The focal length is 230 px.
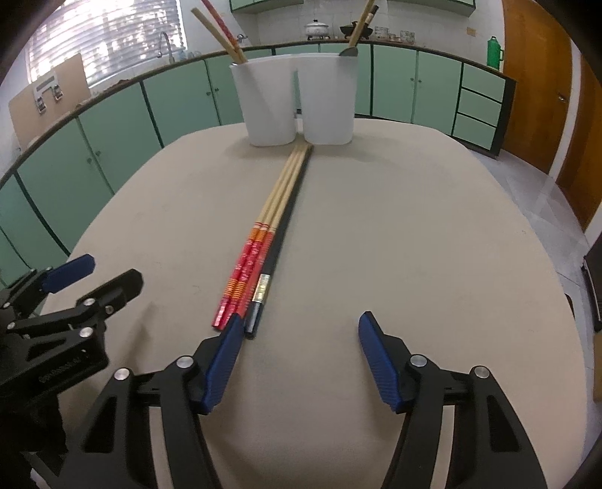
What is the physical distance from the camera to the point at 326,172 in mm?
228

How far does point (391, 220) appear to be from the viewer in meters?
0.174

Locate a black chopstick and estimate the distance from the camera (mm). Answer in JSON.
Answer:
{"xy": [278, 240], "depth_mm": 164}

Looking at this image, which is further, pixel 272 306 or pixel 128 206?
pixel 128 206

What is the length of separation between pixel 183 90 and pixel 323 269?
161.2cm

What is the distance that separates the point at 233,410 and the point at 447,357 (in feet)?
0.392

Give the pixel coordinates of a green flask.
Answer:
(494, 51)

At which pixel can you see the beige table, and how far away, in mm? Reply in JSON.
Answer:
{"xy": [414, 245], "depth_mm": 156}

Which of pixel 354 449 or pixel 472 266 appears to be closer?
pixel 354 449

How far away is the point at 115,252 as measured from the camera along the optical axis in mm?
182

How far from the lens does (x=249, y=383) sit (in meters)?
0.106

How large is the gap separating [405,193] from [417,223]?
0.043 m

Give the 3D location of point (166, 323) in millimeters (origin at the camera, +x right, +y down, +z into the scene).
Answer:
(-90, 45, 131)

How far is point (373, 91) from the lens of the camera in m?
1.525

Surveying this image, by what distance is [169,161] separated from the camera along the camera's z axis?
0.310 metres

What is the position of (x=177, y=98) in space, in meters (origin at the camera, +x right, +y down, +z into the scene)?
(-0.791, -1.007, 1.060)

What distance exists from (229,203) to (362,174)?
0.136 meters

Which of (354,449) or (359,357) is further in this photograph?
(359,357)

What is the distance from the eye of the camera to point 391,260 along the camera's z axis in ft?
0.488

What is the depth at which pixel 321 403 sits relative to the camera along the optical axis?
9.7 cm

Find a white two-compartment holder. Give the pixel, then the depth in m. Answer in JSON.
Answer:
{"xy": [289, 101], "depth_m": 0.234}
